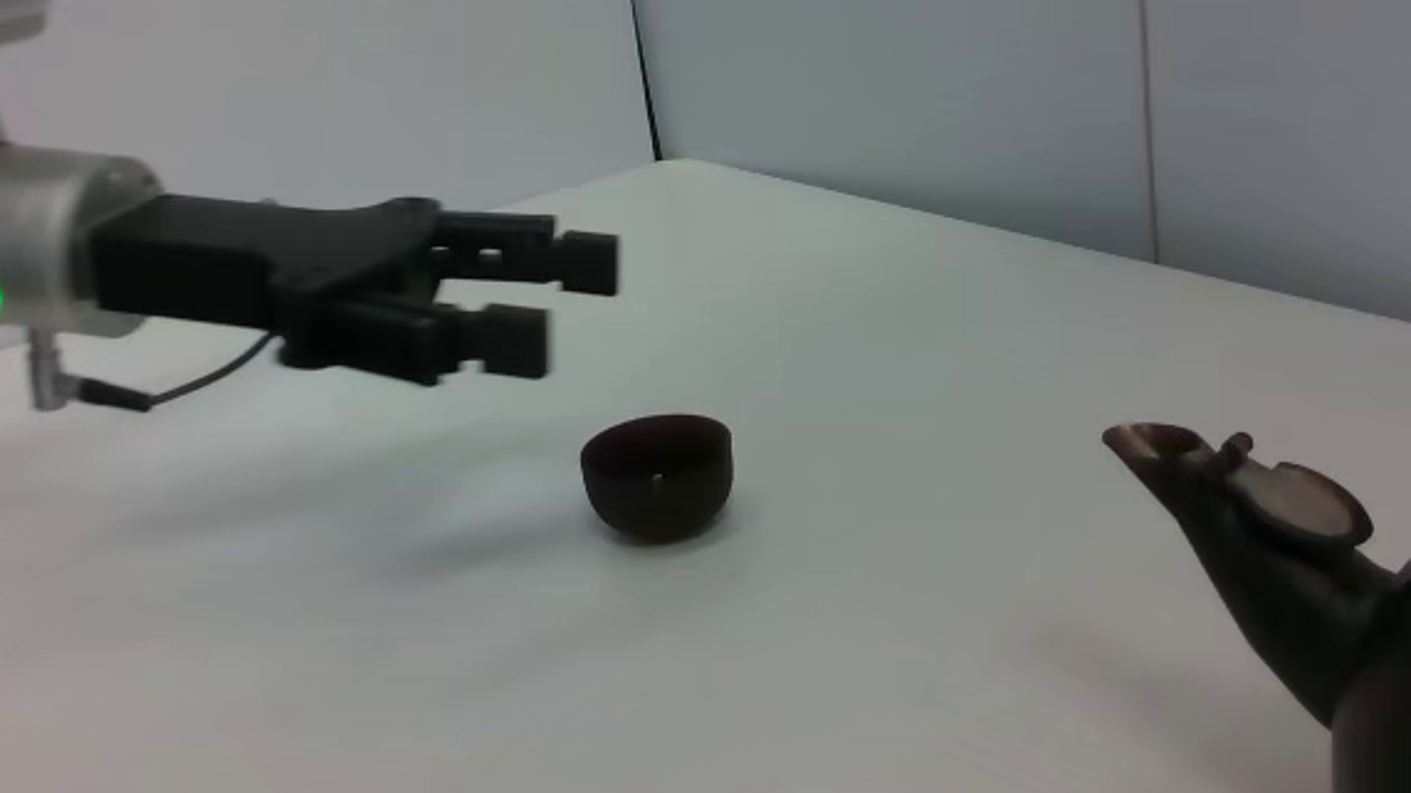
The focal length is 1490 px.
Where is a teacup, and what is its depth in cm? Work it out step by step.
Position in the image: (661, 473)
Endpoints: (584, 480), (732, 480)
Apparent span = 732 - 584 = 148 px
Actual span ~ 4.9 cm
Depth = focal length * actual span / apparent span = 1490 * 4.9 / 148 = 49.3 cm
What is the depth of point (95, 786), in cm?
41.0
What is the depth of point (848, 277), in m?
0.720
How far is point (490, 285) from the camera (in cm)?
79.4
